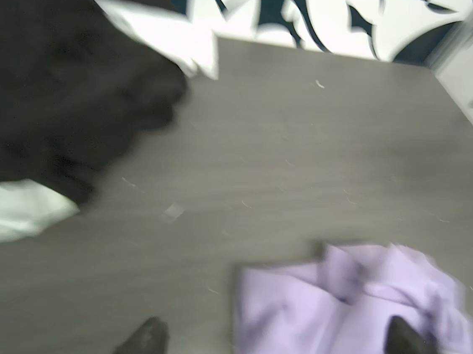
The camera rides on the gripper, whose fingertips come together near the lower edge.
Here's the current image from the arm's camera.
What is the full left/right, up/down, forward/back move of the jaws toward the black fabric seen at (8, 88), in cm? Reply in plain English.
19.0 cm left, 4.9 cm up and 15.2 cm forward.
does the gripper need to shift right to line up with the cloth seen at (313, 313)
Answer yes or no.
Yes
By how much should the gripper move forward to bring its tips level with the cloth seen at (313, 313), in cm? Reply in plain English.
11.0 cm.
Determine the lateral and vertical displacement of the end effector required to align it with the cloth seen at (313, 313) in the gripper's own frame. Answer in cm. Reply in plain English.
Move 4.1 cm right and 12.7 cm down.
